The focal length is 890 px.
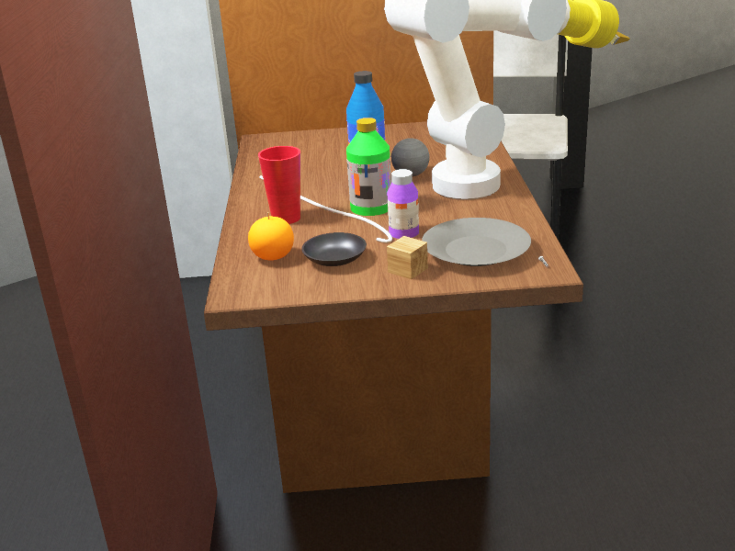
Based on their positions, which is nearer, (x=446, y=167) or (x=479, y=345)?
(x=446, y=167)

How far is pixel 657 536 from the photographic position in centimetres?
204.9

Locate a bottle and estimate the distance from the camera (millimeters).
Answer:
[402,205], 1311 millimeters

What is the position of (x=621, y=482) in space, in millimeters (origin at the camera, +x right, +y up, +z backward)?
(632, -516, -2216)

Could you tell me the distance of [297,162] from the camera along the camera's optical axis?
4.483ft

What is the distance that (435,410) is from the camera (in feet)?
7.082

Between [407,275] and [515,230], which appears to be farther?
[515,230]

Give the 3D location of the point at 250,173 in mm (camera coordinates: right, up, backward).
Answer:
(-213, 186, -1617)

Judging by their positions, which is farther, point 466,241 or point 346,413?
point 346,413

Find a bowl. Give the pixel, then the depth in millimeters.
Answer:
(333, 248), 1310 millimeters

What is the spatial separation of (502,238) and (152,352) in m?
0.715

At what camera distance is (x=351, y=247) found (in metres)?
1.304

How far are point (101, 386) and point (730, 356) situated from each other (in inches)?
79.50

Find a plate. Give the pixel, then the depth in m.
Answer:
(477,241), 1.306 m

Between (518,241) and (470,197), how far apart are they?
191 mm

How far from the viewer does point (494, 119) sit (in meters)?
1.417

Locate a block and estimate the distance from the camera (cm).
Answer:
(407, 257), 120.9 cm

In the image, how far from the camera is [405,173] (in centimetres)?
131.1

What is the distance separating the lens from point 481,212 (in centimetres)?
140.5

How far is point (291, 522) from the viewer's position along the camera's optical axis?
2.159 metres

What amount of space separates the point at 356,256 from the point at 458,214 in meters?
0.232
